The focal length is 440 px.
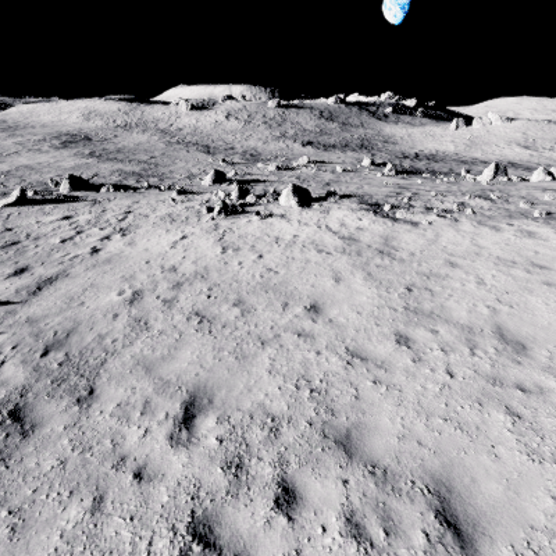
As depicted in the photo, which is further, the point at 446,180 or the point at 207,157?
the point at 207,157

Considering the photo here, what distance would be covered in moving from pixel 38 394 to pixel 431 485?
6.58 meters

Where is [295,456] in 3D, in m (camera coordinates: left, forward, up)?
(-0.25, 6.40, -2.39)

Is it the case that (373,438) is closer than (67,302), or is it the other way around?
(373,438)

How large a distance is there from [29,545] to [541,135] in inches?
3389

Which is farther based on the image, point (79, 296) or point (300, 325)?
point (79, 296)

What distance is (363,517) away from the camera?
548cm

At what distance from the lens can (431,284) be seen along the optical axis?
36.2ft

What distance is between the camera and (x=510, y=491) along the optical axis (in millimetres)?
5579

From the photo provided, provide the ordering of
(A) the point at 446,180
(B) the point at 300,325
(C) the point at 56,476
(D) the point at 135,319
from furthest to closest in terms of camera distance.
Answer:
(A) the point at 446,180 → (D) the point at 135,319 → (B) the point at 300,325 → (C) the point at 56,476

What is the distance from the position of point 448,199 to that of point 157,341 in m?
15.4

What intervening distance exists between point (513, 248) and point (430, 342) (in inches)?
235

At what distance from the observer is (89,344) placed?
9.78 meters

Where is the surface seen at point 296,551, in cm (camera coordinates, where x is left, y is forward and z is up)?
(-21, 519, -290)

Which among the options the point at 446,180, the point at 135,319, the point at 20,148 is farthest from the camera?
the point at 20,148

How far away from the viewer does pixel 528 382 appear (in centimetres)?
730

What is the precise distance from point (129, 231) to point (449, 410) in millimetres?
16031

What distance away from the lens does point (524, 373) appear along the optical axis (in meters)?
7.53

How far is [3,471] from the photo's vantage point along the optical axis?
21.5 ft

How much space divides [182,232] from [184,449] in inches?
505

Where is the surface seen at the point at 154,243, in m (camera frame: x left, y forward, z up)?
(4.67, 17.05, 1.39)

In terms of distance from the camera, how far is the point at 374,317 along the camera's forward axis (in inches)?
385

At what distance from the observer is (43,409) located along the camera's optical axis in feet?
25.6
